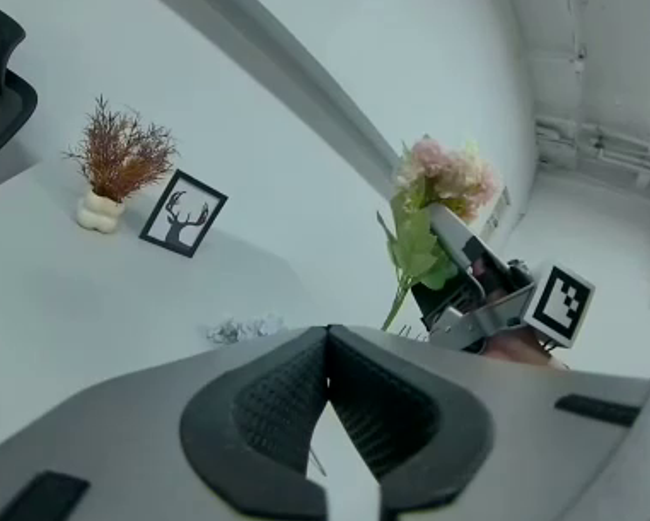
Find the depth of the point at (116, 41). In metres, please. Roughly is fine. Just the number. 0.46
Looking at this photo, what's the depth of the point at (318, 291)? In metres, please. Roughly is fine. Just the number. 1.49
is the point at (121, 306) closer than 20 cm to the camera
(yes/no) no
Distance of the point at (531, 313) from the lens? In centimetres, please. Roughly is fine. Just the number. 19
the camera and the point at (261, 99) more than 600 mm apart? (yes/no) yes
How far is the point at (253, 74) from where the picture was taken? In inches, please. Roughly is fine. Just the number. 29
